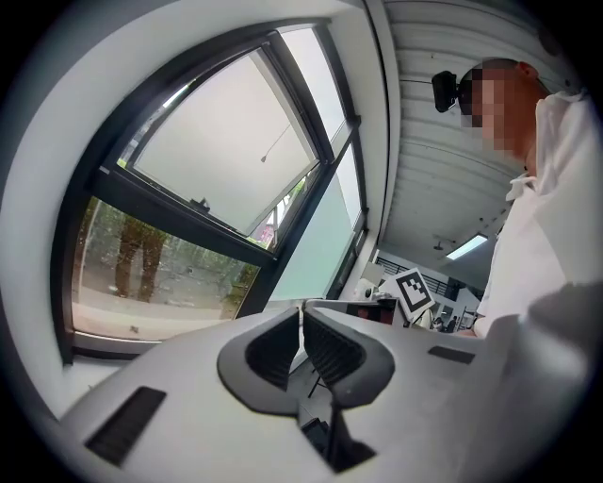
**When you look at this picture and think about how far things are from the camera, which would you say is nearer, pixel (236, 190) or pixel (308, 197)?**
pixel (236, 190)

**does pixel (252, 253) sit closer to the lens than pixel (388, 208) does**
yes

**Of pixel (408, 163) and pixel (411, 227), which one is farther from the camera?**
pixel (411, 227)

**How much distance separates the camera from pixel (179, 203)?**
36.8 centimetres

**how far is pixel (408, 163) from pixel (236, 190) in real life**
208.0 centimetres

